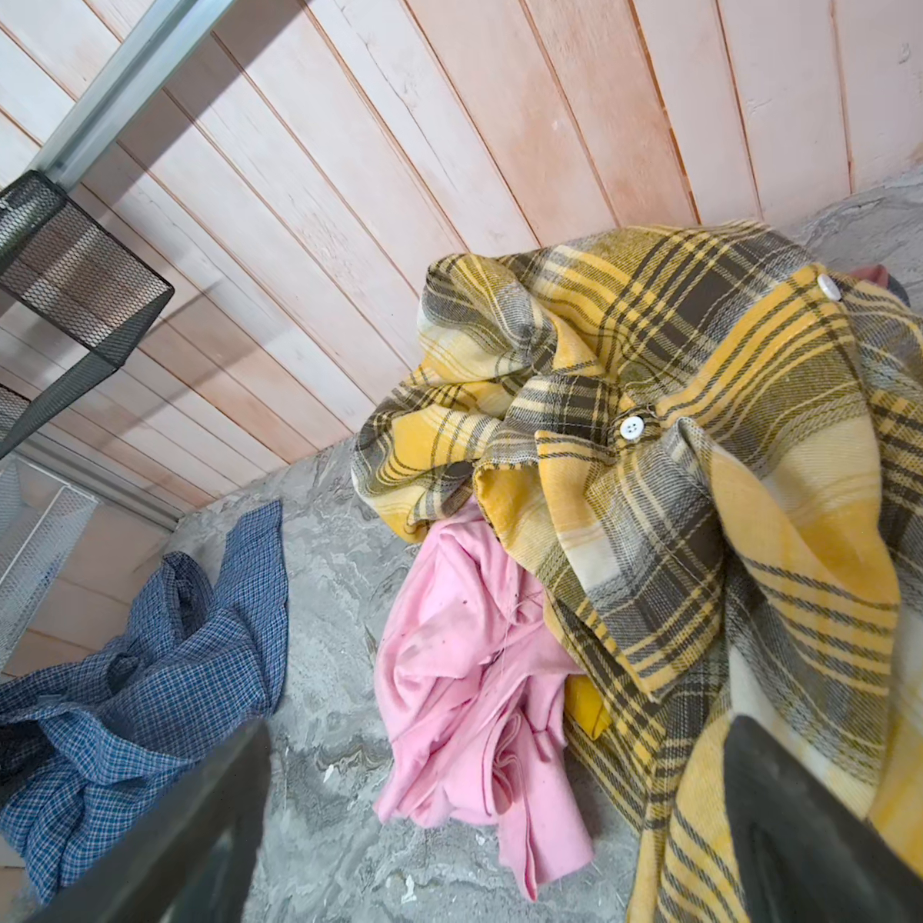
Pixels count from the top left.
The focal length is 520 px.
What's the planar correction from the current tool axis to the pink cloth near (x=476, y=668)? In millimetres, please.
left: 7, down: 165
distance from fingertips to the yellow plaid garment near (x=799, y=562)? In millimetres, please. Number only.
136
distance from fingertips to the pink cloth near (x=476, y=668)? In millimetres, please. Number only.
233
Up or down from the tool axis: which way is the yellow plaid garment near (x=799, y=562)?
down
